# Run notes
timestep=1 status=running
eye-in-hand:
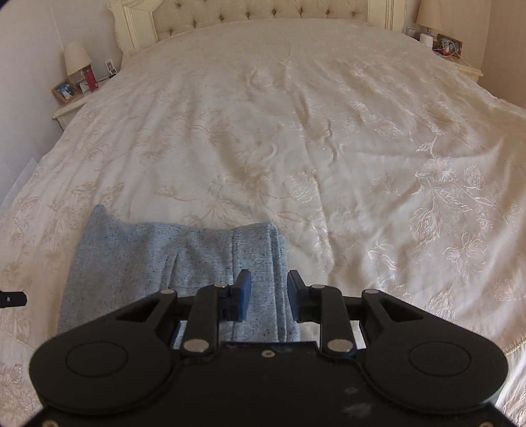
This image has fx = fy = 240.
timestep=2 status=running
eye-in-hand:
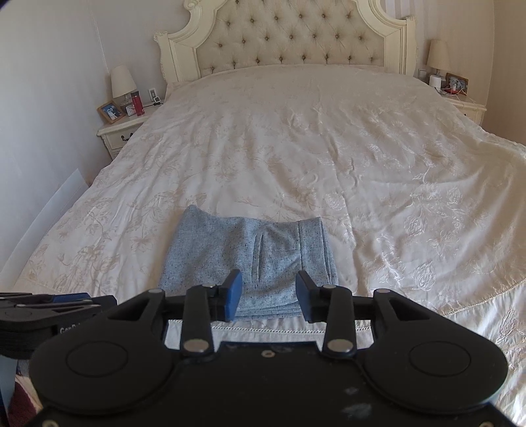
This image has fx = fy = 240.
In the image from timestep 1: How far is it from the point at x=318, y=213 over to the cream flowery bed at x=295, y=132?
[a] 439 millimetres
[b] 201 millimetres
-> b
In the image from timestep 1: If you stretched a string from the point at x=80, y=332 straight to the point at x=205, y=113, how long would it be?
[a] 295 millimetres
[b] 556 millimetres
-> b
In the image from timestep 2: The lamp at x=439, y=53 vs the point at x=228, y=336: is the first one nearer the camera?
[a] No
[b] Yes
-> a
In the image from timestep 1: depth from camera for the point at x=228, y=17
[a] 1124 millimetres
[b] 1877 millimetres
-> a
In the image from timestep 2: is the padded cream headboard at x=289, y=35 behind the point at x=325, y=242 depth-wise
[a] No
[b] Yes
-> b
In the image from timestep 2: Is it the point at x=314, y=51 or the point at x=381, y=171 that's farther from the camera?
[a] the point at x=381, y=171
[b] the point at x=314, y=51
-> b
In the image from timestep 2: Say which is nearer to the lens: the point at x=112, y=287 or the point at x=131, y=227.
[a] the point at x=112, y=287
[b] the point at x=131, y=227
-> a
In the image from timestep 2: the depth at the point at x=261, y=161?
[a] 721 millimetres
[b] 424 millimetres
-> a
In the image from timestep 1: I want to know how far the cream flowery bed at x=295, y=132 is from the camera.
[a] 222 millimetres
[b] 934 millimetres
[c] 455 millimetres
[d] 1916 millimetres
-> c
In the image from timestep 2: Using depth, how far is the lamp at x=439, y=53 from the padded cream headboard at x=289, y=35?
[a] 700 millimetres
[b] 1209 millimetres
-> b
